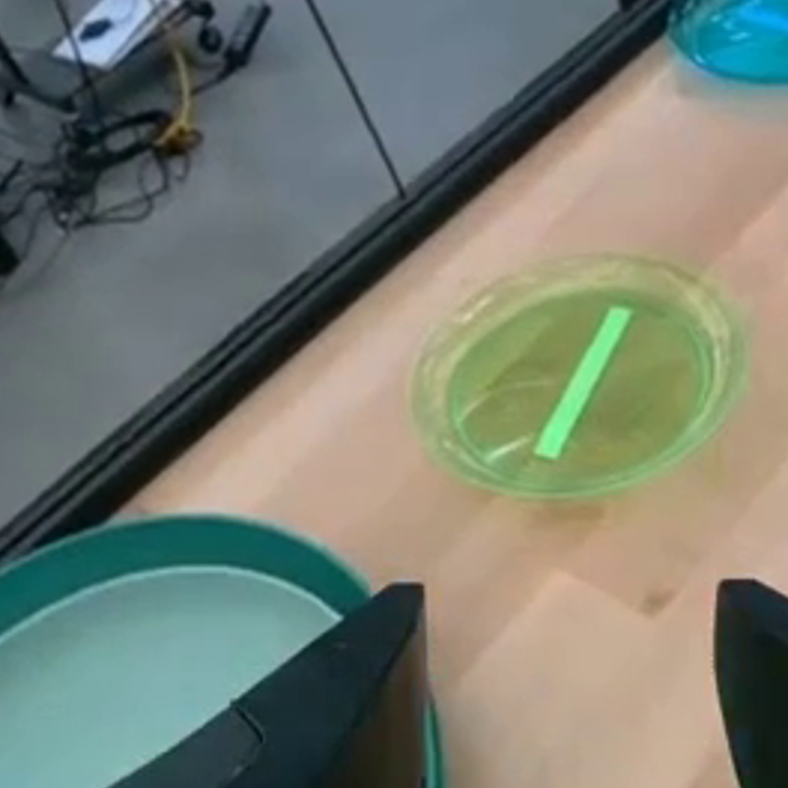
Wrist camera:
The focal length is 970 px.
- To slide the small translucent lime plastic plate at (580, 368) away from the centre of the photo, which side of it should you push on, left or right?
= left
- Say the teal plate at (64, 649) is blown rightward. Does it drift toward the edge or the middle of the image?
= the middle
